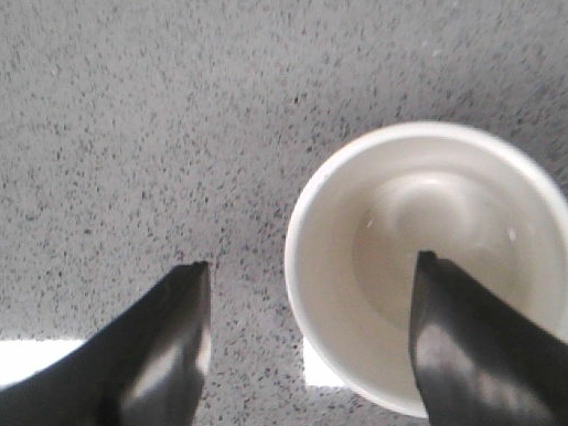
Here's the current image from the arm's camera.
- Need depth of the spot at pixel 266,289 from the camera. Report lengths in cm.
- about 28.1 centimetres
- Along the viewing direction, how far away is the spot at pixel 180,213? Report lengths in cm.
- about 29.8 centimetres
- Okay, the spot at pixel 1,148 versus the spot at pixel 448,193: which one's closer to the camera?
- the spot at pixel 448,193
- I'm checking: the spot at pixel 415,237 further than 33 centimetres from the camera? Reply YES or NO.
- NO
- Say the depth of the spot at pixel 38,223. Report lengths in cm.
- about 32.4 centimetres
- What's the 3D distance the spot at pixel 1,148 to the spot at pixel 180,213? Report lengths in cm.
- about 12.6 centimetres
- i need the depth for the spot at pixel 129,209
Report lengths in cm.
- about 30.8 centimetres
